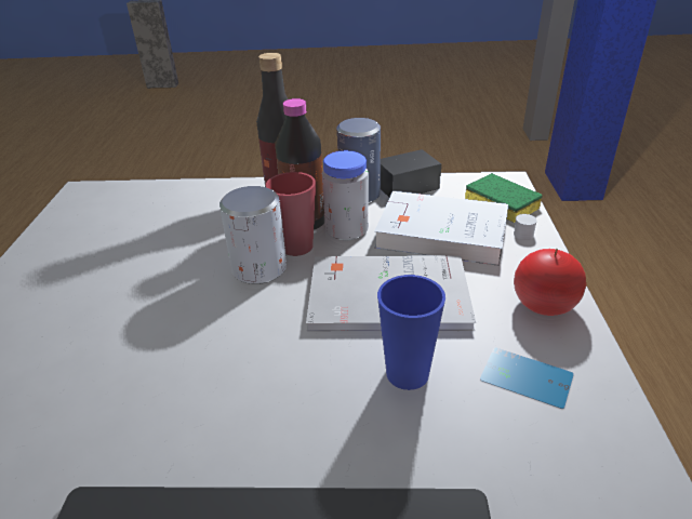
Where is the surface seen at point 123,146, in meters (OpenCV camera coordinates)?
(-1.057, -0.537, 2.667)

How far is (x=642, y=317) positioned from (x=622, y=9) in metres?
0.944

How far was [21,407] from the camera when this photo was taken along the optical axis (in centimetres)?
58.0

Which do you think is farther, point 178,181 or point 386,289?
point 178,181

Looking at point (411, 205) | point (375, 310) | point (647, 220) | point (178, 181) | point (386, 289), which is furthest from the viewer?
point (647, 220)

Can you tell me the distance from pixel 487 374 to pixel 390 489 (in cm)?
17.7

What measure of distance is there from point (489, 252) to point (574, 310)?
0.132 metres

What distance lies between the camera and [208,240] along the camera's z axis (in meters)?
0.824

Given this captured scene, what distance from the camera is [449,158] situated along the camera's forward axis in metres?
2.452

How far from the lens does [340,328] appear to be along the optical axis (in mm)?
657

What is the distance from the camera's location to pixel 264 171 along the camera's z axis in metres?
0.861

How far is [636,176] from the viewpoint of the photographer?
2262mm

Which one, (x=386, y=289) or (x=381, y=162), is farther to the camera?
(x=381, y=162)

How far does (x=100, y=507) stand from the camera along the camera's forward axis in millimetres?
473

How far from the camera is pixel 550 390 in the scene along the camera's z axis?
0.574 m

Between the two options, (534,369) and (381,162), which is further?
(381,162)

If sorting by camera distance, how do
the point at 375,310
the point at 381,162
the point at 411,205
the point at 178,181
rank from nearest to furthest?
1. the point at 375,310
2. the point at 411,205
3. the point at 381,162
4. the point at 178,181

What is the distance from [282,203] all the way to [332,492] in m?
0.375

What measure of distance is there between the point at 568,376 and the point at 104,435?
0.473 m

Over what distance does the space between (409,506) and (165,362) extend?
0.312 m

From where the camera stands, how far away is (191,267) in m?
0.770

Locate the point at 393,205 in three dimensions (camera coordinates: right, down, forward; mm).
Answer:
(70, -79, 831)

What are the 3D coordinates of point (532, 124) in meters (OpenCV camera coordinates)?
(0.840, -0.606, 2.525)
